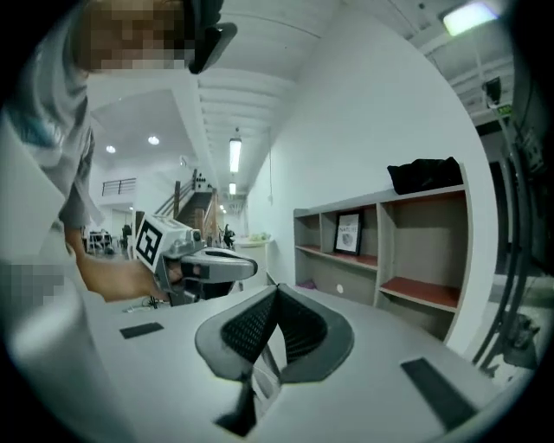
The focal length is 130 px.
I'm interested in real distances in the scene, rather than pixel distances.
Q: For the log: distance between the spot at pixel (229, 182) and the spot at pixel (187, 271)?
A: 4.68 meters.
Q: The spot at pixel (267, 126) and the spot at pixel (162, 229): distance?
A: 2.51 meters.
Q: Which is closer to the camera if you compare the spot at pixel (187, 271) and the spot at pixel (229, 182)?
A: The spot at pixel (187, 271).
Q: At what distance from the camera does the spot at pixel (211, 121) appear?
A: 1.72 meters.
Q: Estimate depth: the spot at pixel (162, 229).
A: 0.14 meters.
